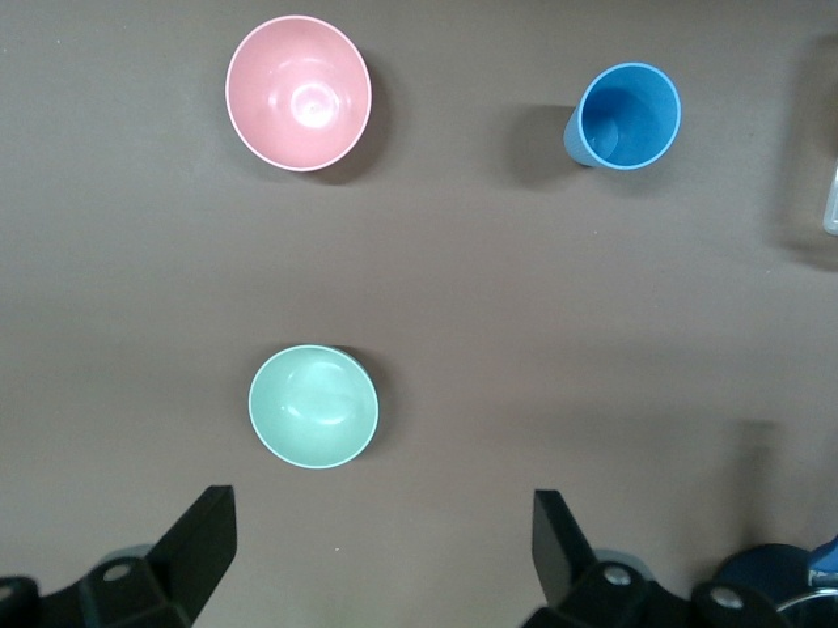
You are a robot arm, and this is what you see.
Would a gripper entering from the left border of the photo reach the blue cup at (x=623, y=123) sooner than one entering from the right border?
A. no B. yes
A
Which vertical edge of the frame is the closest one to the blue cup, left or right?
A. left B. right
B
